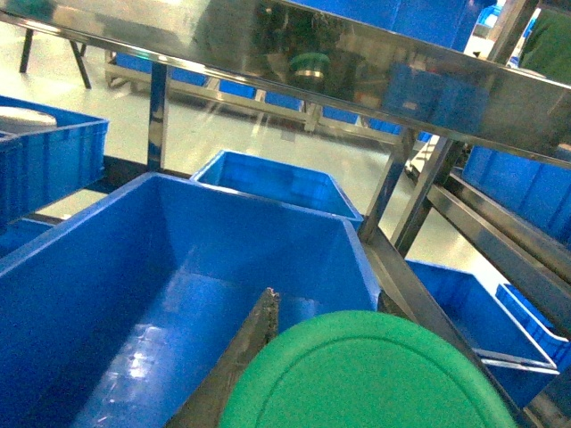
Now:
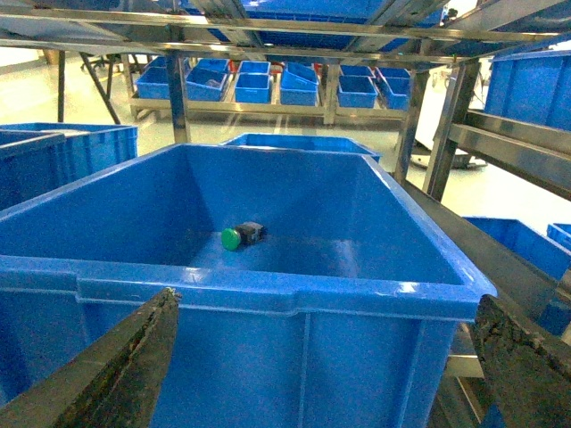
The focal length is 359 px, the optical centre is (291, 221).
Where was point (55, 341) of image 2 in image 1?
out of view
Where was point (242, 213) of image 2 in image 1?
[208, 255]
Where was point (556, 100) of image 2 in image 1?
[531, 187]
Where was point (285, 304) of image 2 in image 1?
out of view
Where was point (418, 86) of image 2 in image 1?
[407, 140]
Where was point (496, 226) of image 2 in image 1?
[452, 279]
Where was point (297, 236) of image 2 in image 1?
[262, 287]
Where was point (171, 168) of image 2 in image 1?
[139, 204]
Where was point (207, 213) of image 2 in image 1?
[170, 249]
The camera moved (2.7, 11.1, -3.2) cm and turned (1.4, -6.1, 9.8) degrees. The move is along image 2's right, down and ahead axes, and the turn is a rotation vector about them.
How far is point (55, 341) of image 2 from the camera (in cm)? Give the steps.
In image 1: out of view, so can't triangulate
Estimated depth ≈ 22.3 cm
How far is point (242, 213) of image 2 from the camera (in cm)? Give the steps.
In image 1: (208, 255)
Lens distortion: small
Corrected for the turn = (208, 255) rotated by (-1.4, 6.1, -9.8) degrees = (255, 273)
Shift in y = 273 − 213 = 60 px
Pixels from centre = 273 − 221 = 52 px
Depth = (focal length × move down − pixels from centre × move ahead) / shift = (359 × 11.1 − 52 × (-3.2)) / 60 = (3984.9 − (-166.4)) / 60 = 4151.3 / 60 = 69.2 cm
